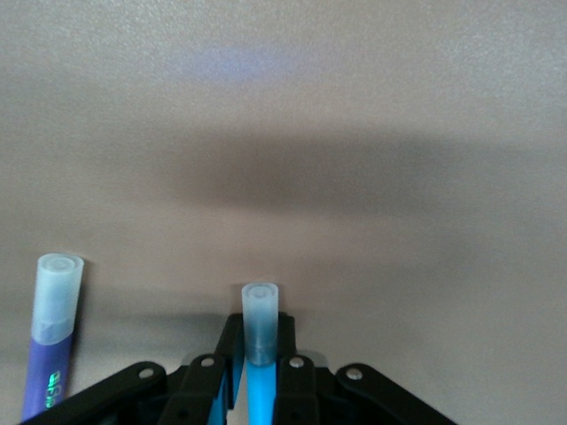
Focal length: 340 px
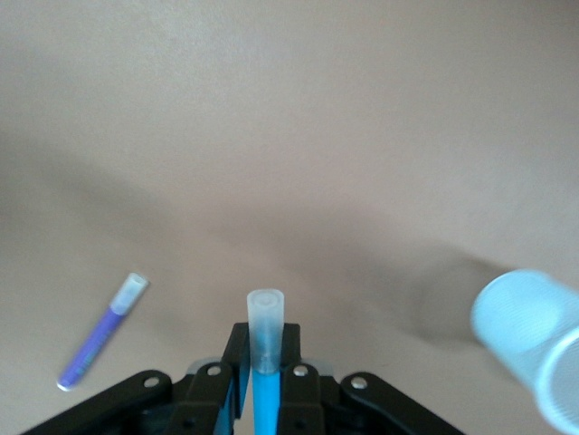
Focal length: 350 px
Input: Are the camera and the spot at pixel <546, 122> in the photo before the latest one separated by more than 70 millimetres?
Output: yes
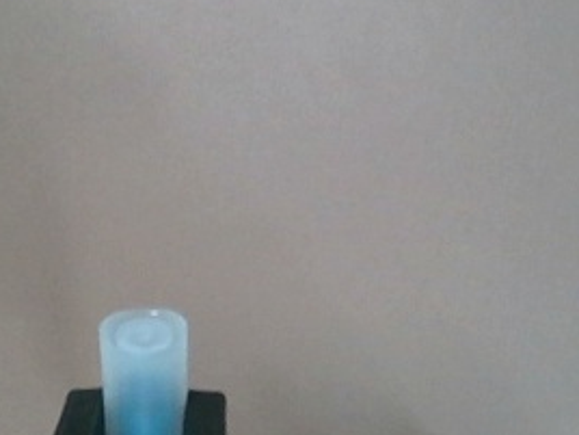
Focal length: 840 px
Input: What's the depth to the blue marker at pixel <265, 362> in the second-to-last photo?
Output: 152 millimetres
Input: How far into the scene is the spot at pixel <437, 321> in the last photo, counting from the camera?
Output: 333 millimetres
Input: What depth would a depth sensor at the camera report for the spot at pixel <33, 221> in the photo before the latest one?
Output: 296 millimetres
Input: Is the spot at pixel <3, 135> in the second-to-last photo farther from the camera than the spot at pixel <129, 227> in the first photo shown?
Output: yes
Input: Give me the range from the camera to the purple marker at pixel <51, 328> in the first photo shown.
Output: 139 millimetres
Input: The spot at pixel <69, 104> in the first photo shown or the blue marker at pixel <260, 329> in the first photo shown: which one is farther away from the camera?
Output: the blue marker at pixel <260, 329> in the first photo shown
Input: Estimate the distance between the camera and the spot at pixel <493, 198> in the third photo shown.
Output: 327 millimetres
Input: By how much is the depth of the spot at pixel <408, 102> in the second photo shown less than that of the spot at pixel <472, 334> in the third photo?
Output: 50 millimetres
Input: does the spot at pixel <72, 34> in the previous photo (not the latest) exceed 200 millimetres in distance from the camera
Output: yes
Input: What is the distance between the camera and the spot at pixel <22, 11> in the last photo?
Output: 339 millimetres
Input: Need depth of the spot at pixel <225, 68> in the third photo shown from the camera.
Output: 333 millimetres
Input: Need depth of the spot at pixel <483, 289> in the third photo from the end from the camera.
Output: 159 millimetres
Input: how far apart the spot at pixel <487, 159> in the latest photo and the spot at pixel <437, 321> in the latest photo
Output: 65 millimetres
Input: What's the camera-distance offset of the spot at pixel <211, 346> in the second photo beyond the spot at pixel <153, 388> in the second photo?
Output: 217 millimetres
